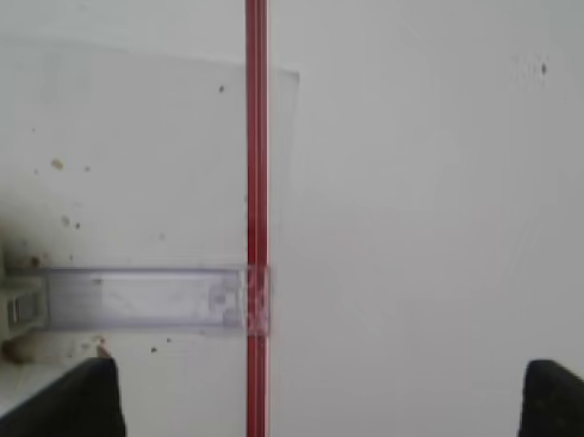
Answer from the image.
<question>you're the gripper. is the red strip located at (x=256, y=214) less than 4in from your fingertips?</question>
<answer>no</answer>
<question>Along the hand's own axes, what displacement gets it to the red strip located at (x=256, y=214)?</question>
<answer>left by 1.3in, down by 1.0in, forward by 7.7in</answer>
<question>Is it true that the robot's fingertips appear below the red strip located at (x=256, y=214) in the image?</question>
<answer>yes</answer>
